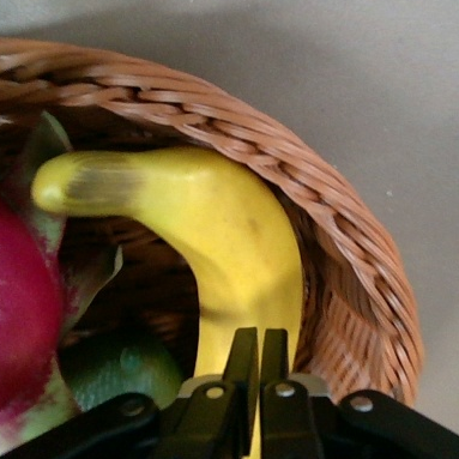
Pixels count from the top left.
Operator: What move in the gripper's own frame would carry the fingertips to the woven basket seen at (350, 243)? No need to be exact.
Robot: 29 millimeters right; 44 millimeters up; 15 millimeters back
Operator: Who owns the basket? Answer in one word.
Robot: Unknown
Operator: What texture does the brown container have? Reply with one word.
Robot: Woven
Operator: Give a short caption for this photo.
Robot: Gripper reaching into a fruit basket
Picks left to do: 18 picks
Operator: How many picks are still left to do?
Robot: There are 18 picks left to do.
